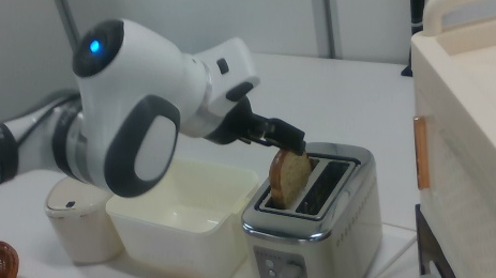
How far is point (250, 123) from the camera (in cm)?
81.0
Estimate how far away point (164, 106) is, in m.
0.681
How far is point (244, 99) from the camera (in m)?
0.805
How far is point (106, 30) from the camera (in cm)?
65.9
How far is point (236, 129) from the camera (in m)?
0.799
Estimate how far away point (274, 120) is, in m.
0.804
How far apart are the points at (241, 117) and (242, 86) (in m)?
0.067
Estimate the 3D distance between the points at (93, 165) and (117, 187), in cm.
3.4
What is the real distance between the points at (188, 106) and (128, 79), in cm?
9.4
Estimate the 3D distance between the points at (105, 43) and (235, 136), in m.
0.224
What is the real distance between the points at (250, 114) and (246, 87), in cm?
7.5
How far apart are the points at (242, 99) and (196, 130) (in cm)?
7.9
